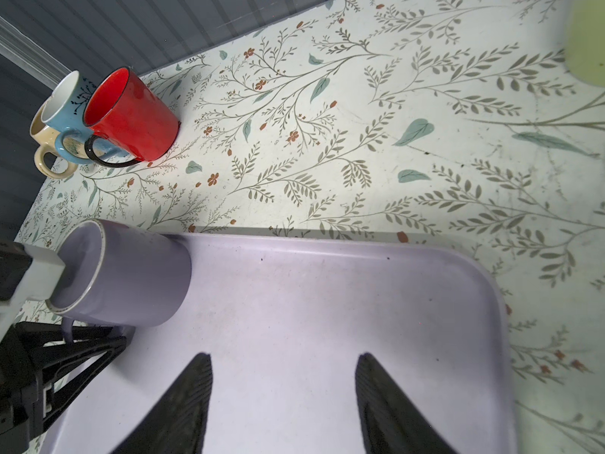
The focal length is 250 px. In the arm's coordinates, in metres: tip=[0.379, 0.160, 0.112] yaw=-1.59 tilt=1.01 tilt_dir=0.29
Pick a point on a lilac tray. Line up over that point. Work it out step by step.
Lilac tray: at (290, 305)
Spot straight below the gripper: (343, 363)
Error right in the image: about -0.038 m
Error up in the image: about 0.038 m
Image right, in the arm's axes = (cos(yaw), sin(yaw)) = (cos(-1.59), sin(-1.59)) = (-0.019, -1.000)
Image up, in the arm's axes = (-sin(yaw), cos(yaw)) = (1.000, -0.019)
Move = error right * image right + error up * image up = -0.038 * (-0.019, -1.000) + 0.038 * (1.000, -0.019) = (0.039, 0.037) m
New position = tip + move = (0.379, 0.160) + (0.039, 0.037) = (0.418, 0.197) m
Distance to move = sqrt(0.039^2 + 0.037^2) = 0.054 m
Lined up to begin with (within 0.02 m)? 0.054 >= 0.02, so no
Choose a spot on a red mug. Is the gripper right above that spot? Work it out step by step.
Red mug: at (127, 117)
Spot straight below the gripper: (343, 363)
Error right in the image: about -0.226 m
Error up in the image: about 0.256 m
Image right, in the arm's axes = (cos(yaw), sin(yaw)) = (cos(-1.59), sin(-1.59)) = (-0.019, -1.000)
Image up, in the arm's axes = (-sin(yaw), cos(yaw)) = (1.000, -0.019)
Move = error right * image right + error up * image up = -0.226 * (-0.019, -1.000) + 0.256 * (1.000, -0.019) = (0.260, 0.221) m
New position = tip + move = (0.379, 0.160) + (0.260, 0.221) = (0.639, 0.381) m
Distance to move = sqrt(0.260^2 + 0.221^2) = 0.341 m
Lined up (within 0.02 m)? 0.341 >= 0.02, so no
